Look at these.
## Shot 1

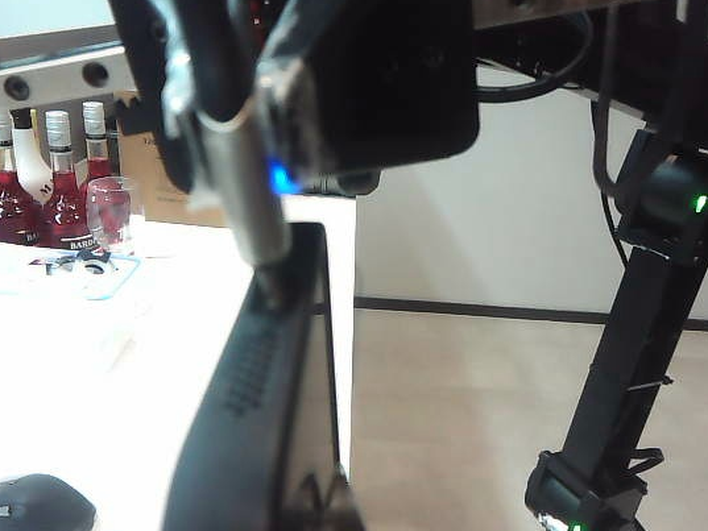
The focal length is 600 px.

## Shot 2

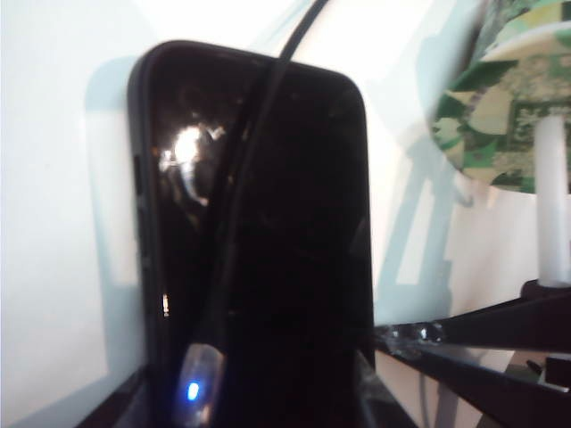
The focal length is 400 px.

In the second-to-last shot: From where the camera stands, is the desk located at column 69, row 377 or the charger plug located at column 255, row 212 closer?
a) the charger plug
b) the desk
a) the charger plug
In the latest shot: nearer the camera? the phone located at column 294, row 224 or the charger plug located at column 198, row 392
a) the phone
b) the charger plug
b) the charger plug
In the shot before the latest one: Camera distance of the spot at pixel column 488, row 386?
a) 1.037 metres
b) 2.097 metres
b) 2.097 metres
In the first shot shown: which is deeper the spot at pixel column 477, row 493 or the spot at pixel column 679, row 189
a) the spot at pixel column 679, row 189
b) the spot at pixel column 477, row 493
b) the spot at pixel column 477, row 493
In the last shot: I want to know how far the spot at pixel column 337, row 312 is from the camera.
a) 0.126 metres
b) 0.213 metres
a) 0.126 metres
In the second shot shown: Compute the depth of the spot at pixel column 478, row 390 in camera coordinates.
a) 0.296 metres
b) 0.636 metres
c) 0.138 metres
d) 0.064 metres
c) 0.138 metres
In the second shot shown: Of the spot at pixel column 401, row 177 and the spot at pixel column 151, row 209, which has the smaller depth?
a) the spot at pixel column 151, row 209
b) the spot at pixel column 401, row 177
a) the spot at pixel column 151, row 209
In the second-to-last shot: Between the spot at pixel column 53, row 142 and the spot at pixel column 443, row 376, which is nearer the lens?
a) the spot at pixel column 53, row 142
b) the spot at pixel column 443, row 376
a) the spot at pixel column 53, row 142
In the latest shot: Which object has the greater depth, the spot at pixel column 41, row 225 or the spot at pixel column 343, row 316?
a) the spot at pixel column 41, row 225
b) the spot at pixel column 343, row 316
b) the spot at pixel column 343, row 316
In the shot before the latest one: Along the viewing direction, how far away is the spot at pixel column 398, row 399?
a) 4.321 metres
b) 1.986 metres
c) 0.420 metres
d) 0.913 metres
b) 1.986 metres
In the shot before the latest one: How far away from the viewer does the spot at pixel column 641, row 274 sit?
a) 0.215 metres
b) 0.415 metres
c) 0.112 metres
b) 0.415 metres
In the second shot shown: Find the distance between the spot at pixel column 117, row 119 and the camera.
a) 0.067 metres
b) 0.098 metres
b) 0.098 metres
